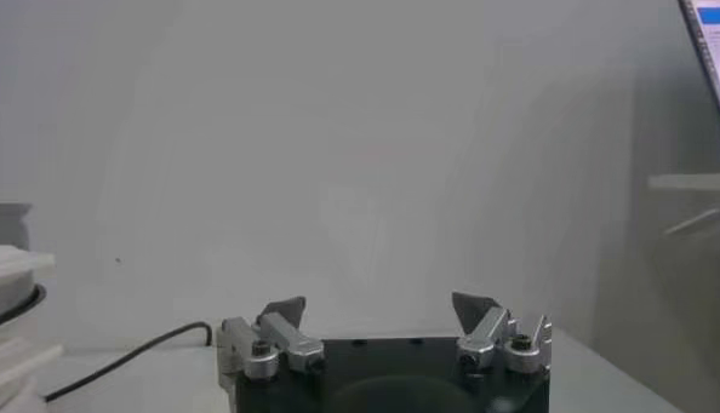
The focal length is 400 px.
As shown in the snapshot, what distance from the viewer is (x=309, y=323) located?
57.8 centimetres

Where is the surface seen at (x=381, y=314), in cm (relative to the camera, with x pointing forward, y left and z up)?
(58.2, -3.1, -15.7)

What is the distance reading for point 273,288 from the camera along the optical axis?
0.569m

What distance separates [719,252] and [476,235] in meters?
0.382

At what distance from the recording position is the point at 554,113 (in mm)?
566

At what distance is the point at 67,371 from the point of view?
50.6 cm

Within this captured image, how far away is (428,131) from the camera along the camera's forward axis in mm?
559

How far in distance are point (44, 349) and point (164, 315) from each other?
0.323 meters

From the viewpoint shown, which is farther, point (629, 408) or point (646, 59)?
point (646, 59)

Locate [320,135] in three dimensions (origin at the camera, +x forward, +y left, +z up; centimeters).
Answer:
(54.9, 5.3, 9.6)

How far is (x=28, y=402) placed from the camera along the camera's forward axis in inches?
11.39

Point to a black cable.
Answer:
(138, 351)

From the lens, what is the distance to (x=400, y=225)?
570 mm

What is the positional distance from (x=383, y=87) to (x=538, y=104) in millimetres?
223

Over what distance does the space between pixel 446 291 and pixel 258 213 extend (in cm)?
29.0

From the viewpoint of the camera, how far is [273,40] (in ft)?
1.741

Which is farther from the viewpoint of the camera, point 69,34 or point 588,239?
point 588,239

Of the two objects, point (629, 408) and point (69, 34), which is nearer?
point (629, 408)
